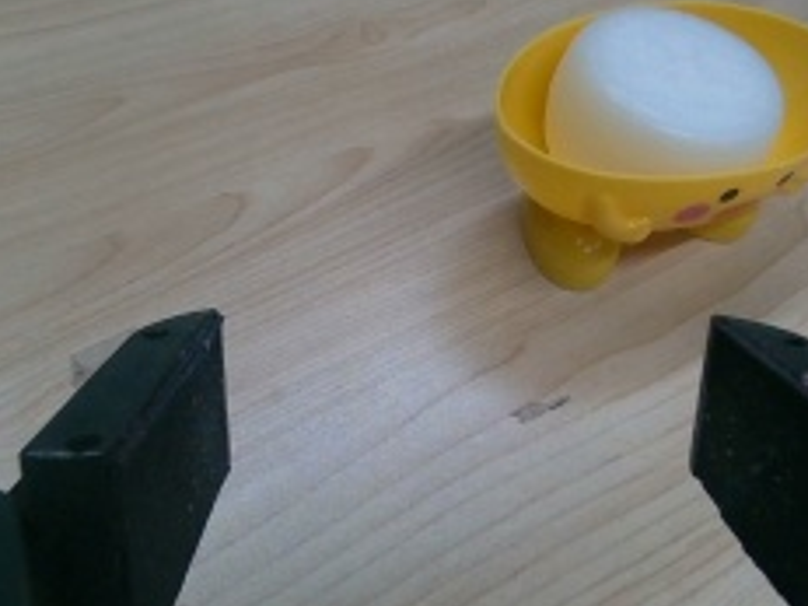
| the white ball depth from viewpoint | 21 centimetres. |
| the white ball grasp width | 7 centimetres. |
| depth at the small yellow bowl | 21 centimetres. |
